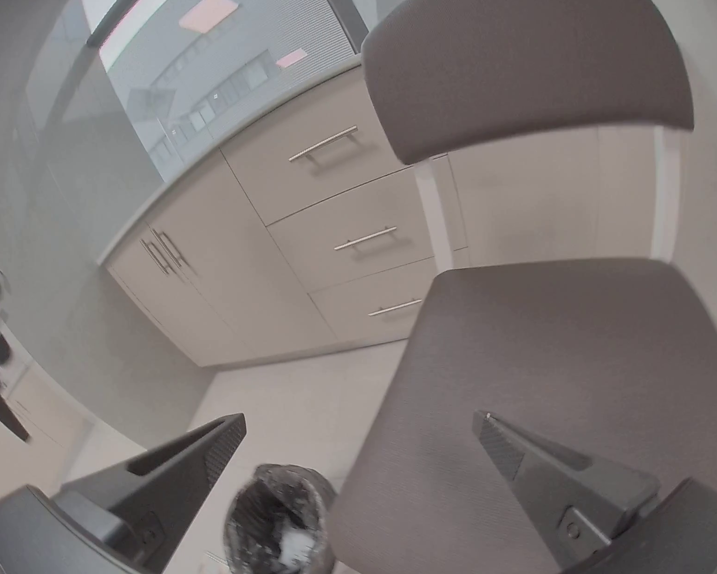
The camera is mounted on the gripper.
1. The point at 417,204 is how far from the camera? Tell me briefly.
Roughly 50.7 cm from the viewpoint.
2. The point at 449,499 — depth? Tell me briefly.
Maybe 12.1 cm.
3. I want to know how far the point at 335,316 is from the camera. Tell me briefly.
73.5 cm.
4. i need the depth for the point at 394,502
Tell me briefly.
Approximately 13.2 cm.
